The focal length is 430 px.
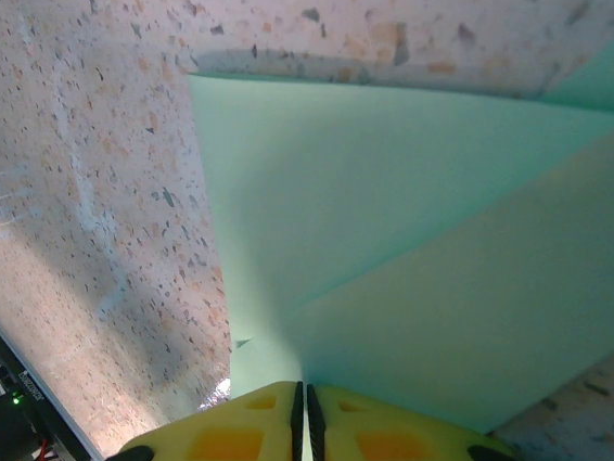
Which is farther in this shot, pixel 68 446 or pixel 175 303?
pixel 68 446

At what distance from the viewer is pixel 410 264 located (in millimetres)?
65

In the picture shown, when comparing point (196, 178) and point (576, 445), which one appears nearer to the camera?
point (576, 445)

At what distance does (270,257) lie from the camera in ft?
0.279

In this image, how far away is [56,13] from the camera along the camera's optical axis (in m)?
0.106

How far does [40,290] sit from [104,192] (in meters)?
0.144

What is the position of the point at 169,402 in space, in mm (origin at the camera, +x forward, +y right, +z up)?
(158, -52, -66)

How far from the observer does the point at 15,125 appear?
159 millimetres

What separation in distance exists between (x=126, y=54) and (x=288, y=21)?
4.8cm

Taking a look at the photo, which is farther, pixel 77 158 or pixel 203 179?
pixel 77 158

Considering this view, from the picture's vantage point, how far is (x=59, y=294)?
0.209 meters

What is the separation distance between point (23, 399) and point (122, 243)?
1.106 feet

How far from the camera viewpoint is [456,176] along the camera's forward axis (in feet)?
0.179

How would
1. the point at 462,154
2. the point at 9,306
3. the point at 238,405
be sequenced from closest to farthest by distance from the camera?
the point at 462,154 < the point at 238,405 < the point at 9,306

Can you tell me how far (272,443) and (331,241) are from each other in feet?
0.109

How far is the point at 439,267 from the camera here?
0.061 metres

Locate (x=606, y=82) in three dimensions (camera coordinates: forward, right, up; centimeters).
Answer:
(4.1, 2.9, 1.4)

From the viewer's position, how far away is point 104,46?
0.098 m

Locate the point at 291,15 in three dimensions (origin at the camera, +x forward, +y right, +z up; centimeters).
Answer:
(6.2, -0.2, 3.1)

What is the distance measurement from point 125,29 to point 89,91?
0.028m

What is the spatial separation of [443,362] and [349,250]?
23mm

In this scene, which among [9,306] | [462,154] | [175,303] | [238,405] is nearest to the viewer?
[462,154]

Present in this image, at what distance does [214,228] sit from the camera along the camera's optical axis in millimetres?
94
